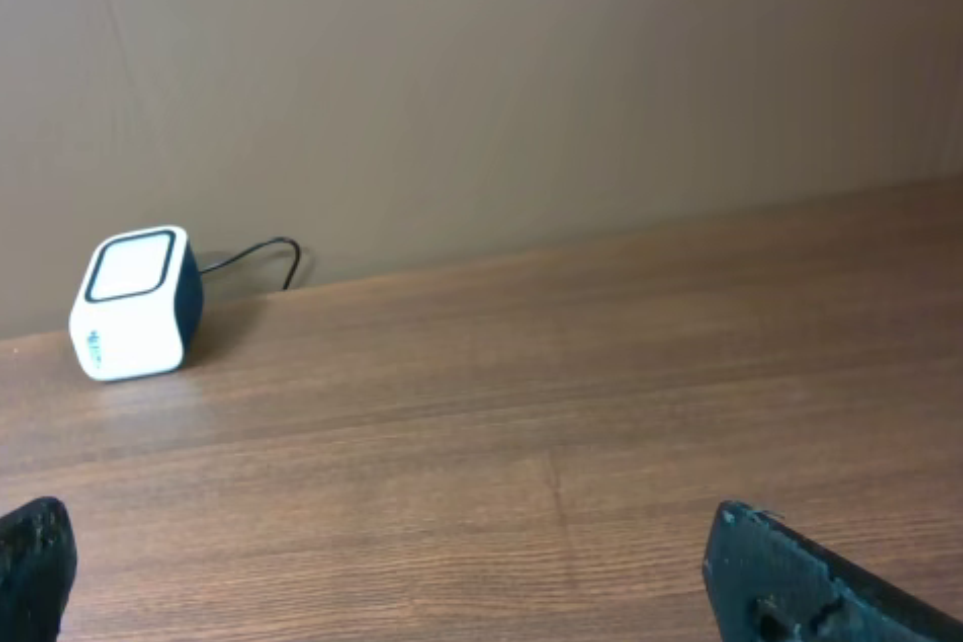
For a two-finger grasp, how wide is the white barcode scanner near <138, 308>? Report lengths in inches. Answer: Around 4.1 in across.
